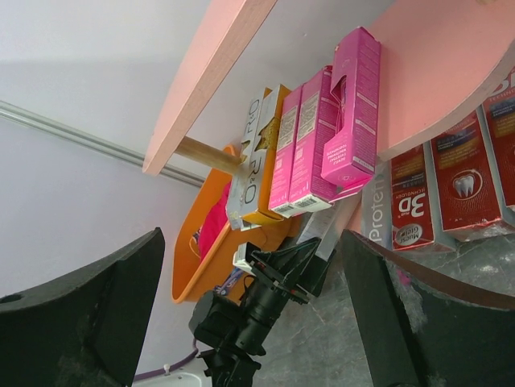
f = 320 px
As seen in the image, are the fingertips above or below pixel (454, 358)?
Above.
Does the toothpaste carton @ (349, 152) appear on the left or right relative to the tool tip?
Right.
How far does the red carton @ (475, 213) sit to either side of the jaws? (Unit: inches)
Right by 8.7 in.
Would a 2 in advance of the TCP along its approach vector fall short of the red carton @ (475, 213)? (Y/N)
Y.
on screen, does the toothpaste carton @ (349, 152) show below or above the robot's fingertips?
Above.
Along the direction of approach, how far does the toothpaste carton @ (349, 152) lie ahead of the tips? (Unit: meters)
0.116 m.
